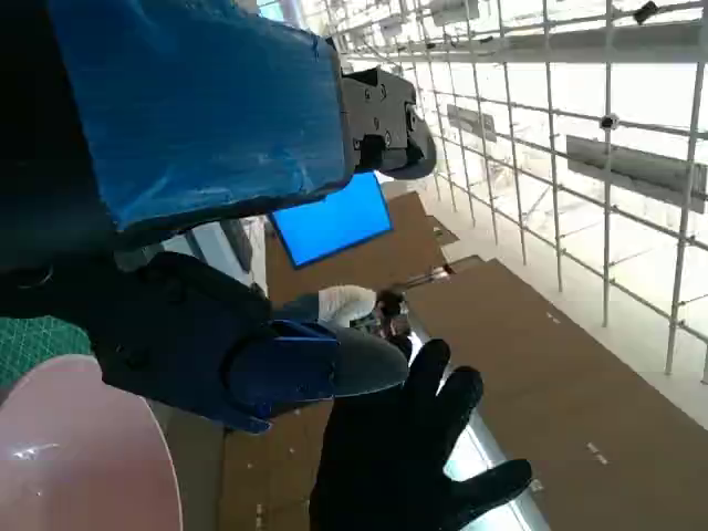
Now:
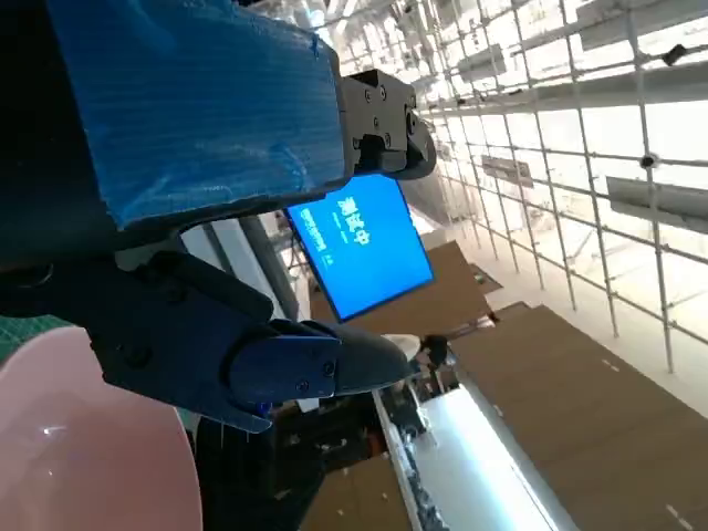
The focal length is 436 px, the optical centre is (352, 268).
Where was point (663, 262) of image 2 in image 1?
[610, 222]
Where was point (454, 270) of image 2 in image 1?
[413, 222]
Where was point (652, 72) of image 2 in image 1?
[621, 29]
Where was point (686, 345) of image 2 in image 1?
[621, 301]
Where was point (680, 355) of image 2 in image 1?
[615, 310]
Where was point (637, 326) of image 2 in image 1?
[580, 283]
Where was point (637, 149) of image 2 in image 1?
[599, 110]
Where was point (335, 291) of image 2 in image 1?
[292, 238]
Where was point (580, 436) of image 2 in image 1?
[519, 382]
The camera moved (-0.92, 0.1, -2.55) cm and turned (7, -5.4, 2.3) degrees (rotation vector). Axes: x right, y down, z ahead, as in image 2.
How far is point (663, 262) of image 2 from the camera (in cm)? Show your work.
Match in image 1: (610, 222)
Lens distortion: small
With the camera's turn undone = (610, 222) rotated by (-7, 5.4, -2.3) degrees = (666, 263)
Parallax in x = 666 - 663 = 3 px, too small to triangulate
Depth by eye ≈ 298.4 cm
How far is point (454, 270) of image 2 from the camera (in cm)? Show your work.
Match in image 1: (413, 222)
Lens distortion: small
With the camera's turn undone = (413, 222) rotated by (-7, 5.4, -2.3) degrees = (454, 272)
Parallax in y = 272 - 270 = 2 px, too small to triangulate
Depth by eye ≈ 364.1 cm
